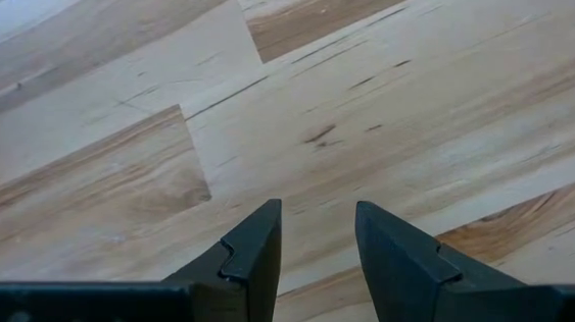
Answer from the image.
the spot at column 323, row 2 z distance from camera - 133 mm
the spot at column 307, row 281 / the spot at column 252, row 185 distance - 42 mm
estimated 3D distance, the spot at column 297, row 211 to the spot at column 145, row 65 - 91 mm
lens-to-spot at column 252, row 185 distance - 131 mm
